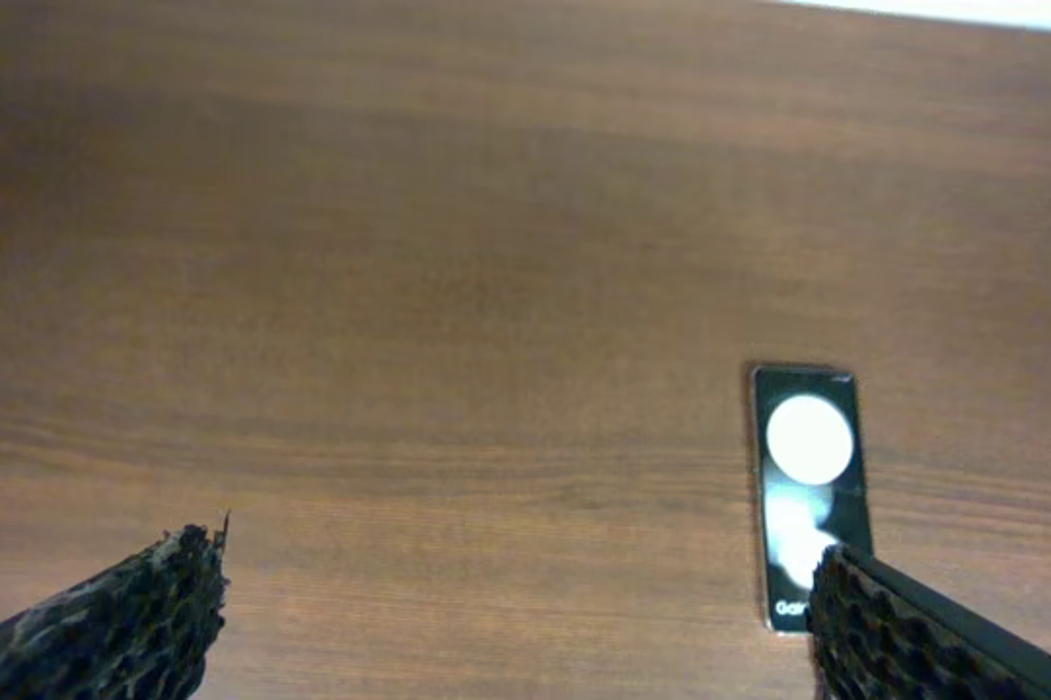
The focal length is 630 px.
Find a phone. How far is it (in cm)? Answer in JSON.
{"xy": [810, 463], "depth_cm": 40.8}
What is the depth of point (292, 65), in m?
0.48
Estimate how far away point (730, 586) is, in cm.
38.9
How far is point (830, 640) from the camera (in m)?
0.10
